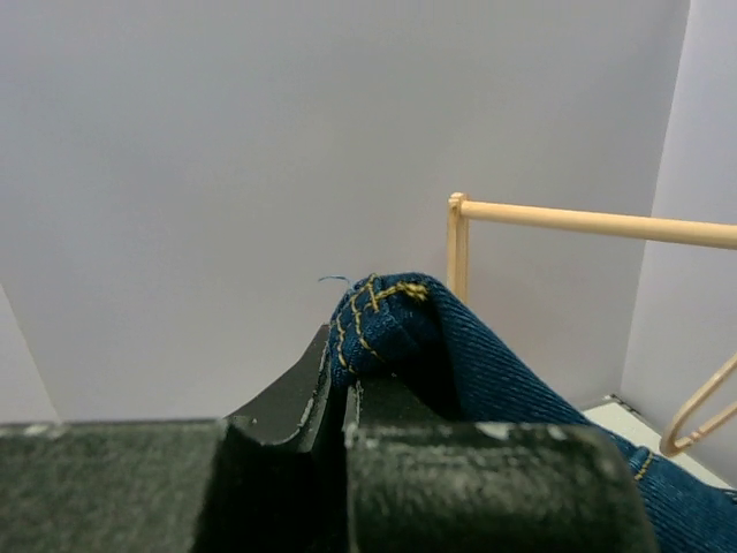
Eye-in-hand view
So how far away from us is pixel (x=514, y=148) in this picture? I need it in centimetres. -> About 79 cm.
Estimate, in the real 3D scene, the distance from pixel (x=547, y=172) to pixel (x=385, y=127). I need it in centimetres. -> About 33 cm.
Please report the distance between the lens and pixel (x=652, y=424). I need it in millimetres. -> About 1067 mm.
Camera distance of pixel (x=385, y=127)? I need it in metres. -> About 0.70 m.
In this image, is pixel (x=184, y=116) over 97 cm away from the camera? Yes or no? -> No.
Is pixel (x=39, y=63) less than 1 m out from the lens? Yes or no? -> Yes.
